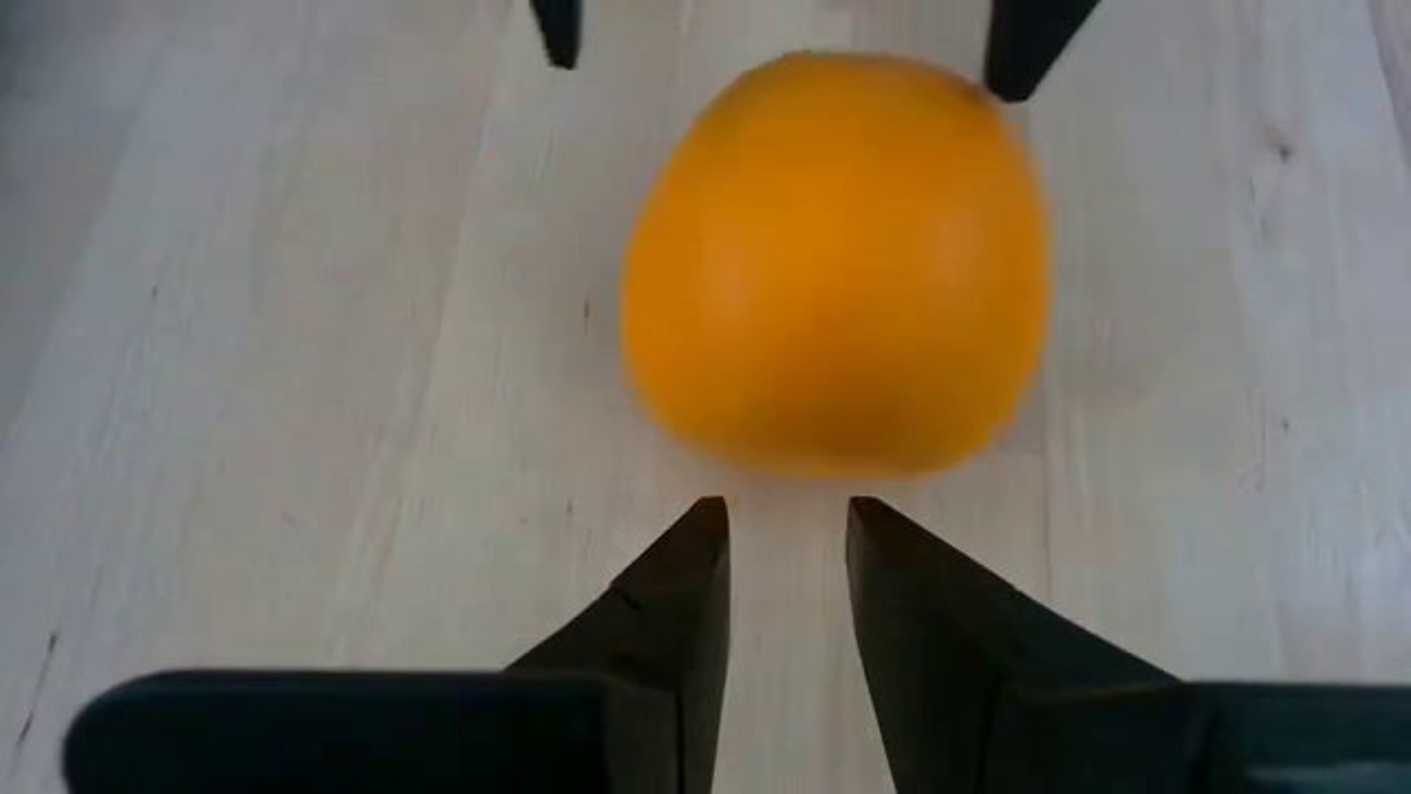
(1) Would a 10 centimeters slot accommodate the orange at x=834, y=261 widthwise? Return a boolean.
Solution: true
